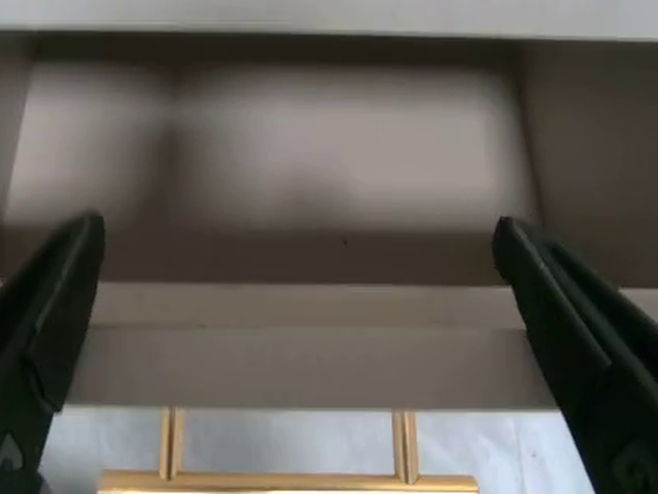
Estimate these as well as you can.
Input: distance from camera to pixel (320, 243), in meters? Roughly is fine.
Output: roughly 0.28 meters
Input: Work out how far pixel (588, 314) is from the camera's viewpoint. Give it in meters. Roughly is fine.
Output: roughly 0.10 meters
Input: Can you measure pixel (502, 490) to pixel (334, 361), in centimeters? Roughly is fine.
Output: roughly 52 centimeters
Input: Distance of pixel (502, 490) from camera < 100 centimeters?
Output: yes
